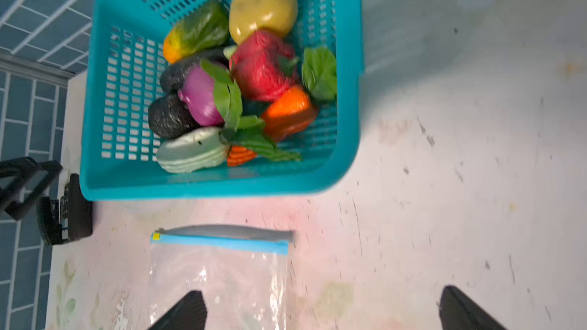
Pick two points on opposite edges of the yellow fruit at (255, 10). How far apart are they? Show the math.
True span ≈ 7.7 cm
Edge pixels: (229, 14), (297, 4)
Span in the image = sqrt((297 - 229)^2 + (14 - 4)^2) = 69 px
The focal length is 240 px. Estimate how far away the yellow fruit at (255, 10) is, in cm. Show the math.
Depth = focal length * true span / span in the image = 240 * 7.7 / 69 = 26.8 cm
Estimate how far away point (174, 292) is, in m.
0.36
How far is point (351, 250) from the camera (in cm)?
24.1
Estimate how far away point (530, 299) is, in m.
0.18
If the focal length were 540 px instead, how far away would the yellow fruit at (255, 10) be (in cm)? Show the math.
Depth = focal length * true span / span in the image = 540 * 7.7 / 69 = 60.3 cm
